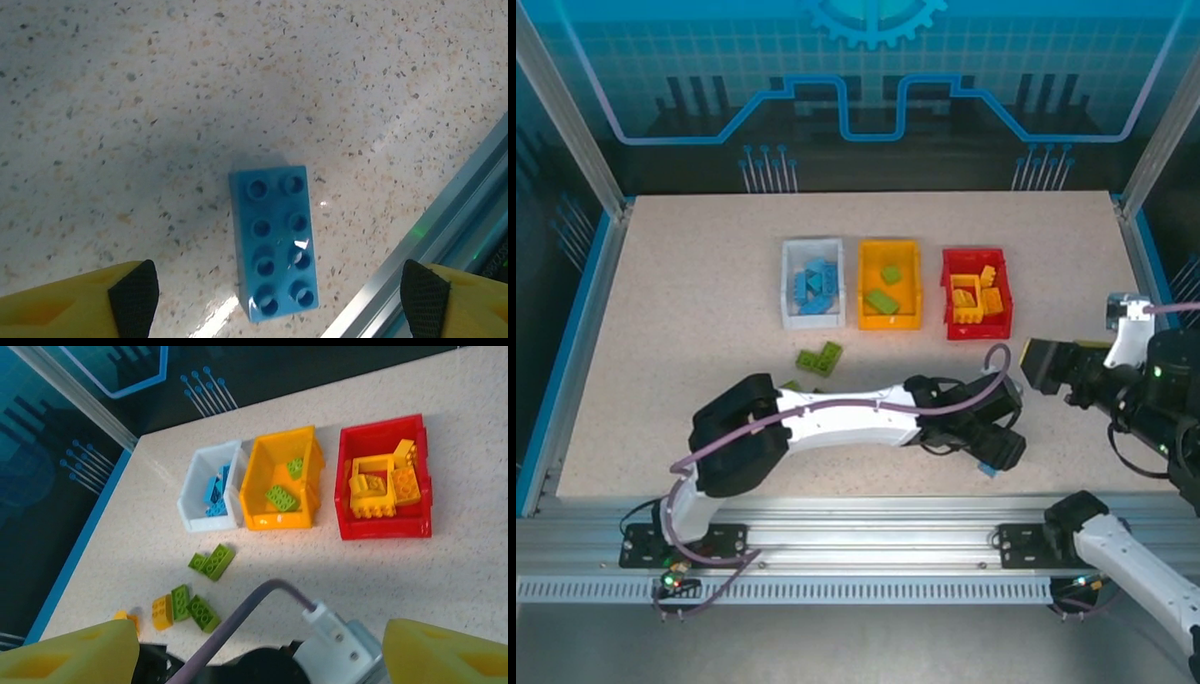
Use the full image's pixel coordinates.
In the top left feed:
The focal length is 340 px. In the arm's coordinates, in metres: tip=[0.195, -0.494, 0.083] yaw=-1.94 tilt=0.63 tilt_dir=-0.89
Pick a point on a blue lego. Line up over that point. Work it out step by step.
Blue lego: pixel (274, 243)
Going straight down, the gripper lands at: (242, 247)
Error right in the image ≈ 0.014 m
Error up in the image ≈ 0.001 m
Image right, in the arm's axes = (cos(yaw), sin(yaw)) = (cos(-1.94), sin(-1.94)) = (-0.361, -0.933)
Image up, in the arm's axes = (-sin(yaw), cos(yaw)) = (0.933, -0.361)
Move = error right × image right + error up × image up = 0.014 × (-0.361, -0.933) + 0.001 × (0.933, -0.361) = (-0.004, -0.013) m
New position = tip + move = (0.195, -0.494) + (-0.004, -0.013) = (0.191, -0.507) m
Length of the move = √((-0.004)² + (-0.013)²) = 0.014 m
Lined up before moving (within 0.02 m)? 0.014 < 0.02, so yes
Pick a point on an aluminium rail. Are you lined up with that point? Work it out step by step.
Aluminium rail: pixel (448, 209)
Going straight down, the gripper lands at: (242, 247)
Error right in the image ≈ 0.128 m
Error up in the image ≈ 0.010 m
Image right, in the arm's axes = (cos(yaw), sin(yaw)) = (cos(-1.94), sin(-1.94)) = (-0.361, -0.933)
Image up, in the arm's axes = (-sin(yaw), cos(yaw)) = (0.933, -0.361)
Move = error right × image right + error up × image up = 0.128 × (-0.361, -0.933) + 0.010 × (0.933, -0.361) = (-0.037, -0.123) m
New position = tip + move = (0.195, -0.494) + (-0.037, -0.123) = (0.158, -0.617) m
Length of the move = √((-0.037)² + (-0.123)²) = 0.128 m
Lined up (within 0.02 m)? 0.128 ≥ 0.02, so no
